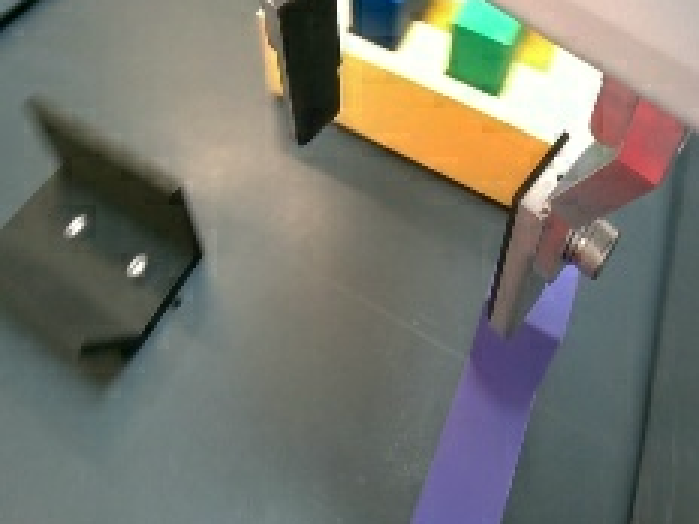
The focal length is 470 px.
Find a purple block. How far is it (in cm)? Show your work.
Position in the image: (456, 519)
Edges: (447, 420), (518, 443)
Size in pixels = sqrt((518 - 447)**2 + (443 - 420)**2) = 75 px
Real size ~ 2.9 cm
Depth = focal length * real size / size in pixels = 470 * 2.9 / 75 = 18.2 cm
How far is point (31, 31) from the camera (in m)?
0.398
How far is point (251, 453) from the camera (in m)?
0.251
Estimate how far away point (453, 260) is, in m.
0.310
